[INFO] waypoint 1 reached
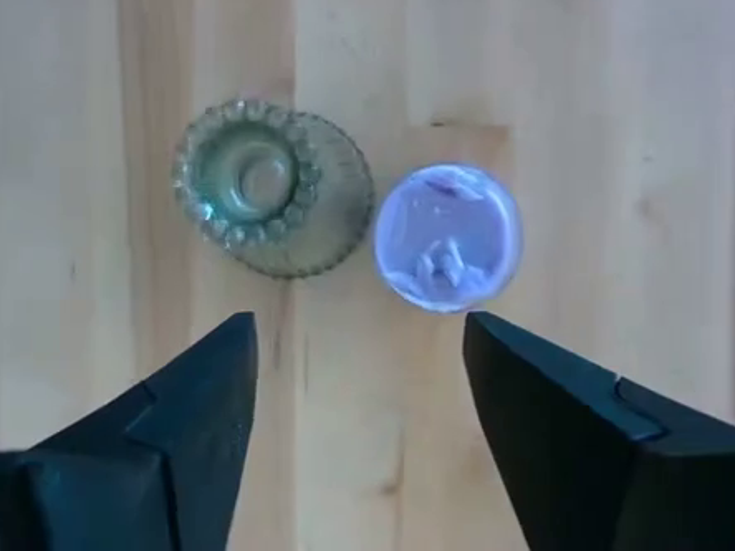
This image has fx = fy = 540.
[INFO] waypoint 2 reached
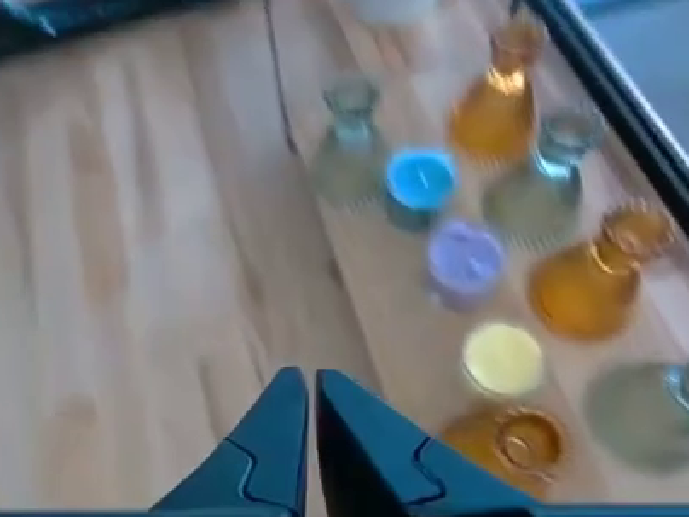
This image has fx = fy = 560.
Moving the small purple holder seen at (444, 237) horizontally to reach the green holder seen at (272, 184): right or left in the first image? left
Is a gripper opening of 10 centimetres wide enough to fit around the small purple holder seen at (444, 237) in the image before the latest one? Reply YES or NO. YES
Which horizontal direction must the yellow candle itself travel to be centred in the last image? left
